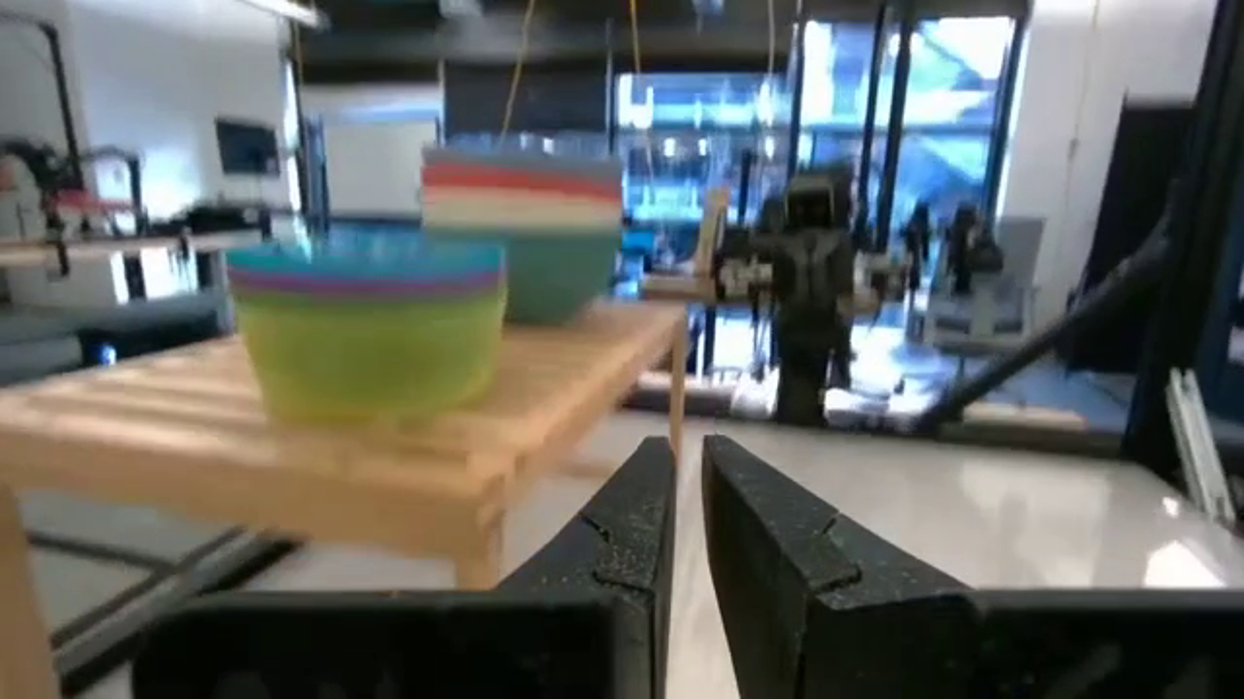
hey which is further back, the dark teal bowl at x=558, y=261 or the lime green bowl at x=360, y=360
The dark teal bowl is farther.
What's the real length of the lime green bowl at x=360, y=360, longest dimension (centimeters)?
I'd say 10.5 centimeters.
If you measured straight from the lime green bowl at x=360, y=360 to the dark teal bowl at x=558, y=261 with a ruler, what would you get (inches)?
Roughly 8.2 inches in a straight line.
